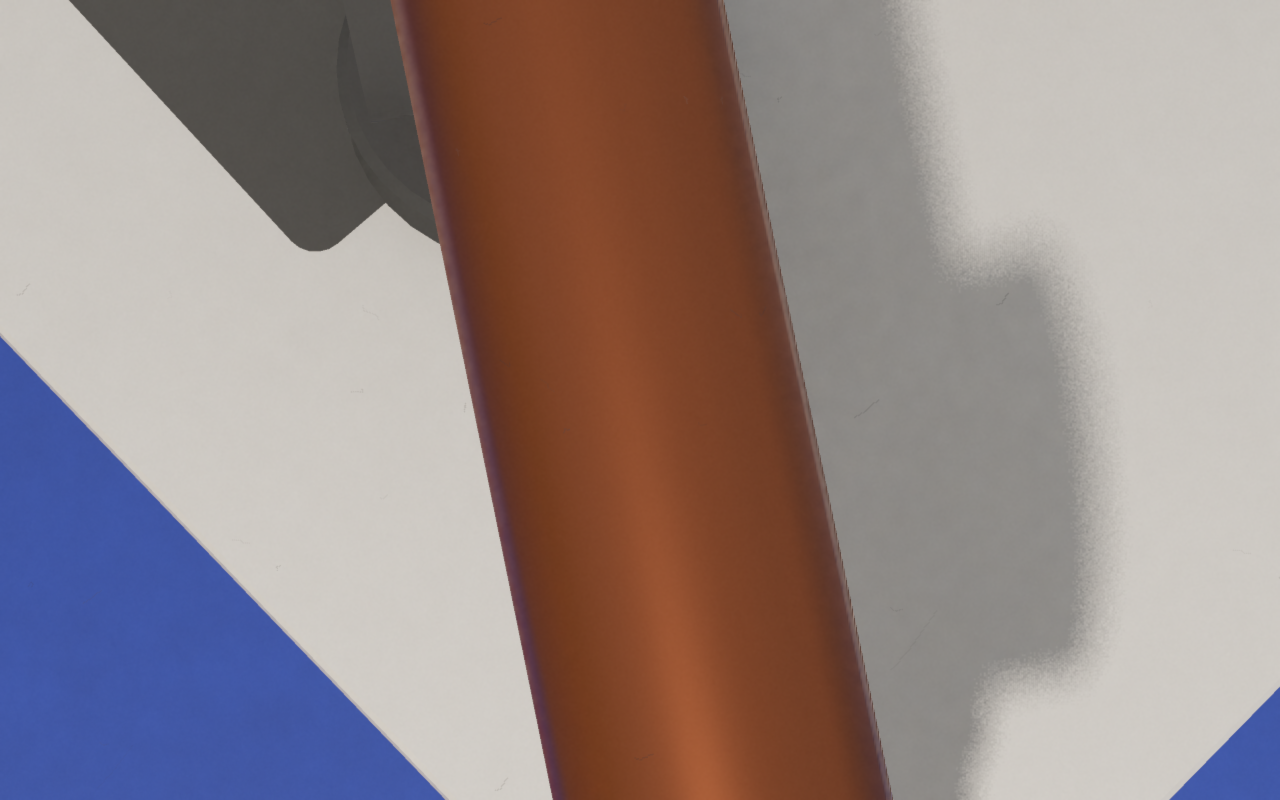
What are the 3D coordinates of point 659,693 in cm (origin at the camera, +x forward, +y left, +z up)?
(67.9, -0.4, -6.6)

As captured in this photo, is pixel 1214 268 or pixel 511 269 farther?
pixel 1214 268

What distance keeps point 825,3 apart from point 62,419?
95.6 cm

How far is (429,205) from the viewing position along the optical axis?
107.3 cm

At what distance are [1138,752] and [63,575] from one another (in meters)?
1.031

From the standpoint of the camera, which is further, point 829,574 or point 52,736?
point 52,736

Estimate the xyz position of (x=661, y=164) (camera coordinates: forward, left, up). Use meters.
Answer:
(0.691, -0.005, 0.054)

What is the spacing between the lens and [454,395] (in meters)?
1.091

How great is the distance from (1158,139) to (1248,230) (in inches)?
1.84

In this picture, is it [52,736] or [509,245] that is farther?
[52,736]

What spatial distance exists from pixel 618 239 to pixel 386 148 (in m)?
0.403

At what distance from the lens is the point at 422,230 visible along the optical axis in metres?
1.097

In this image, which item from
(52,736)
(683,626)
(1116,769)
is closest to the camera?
(683,626)

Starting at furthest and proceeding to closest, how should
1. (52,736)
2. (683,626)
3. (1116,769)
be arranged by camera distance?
(52,736)
(1116,769)
(683,626)

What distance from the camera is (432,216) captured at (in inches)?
42.28

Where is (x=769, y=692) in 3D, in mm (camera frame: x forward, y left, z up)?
(681, -29, -65)

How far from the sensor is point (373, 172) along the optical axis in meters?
1.081

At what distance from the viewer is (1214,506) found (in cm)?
108.0

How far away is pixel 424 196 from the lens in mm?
1073

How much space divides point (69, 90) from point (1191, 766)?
473 mm

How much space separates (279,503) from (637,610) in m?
0.421

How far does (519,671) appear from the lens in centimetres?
106.7

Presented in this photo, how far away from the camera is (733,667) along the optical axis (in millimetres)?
679
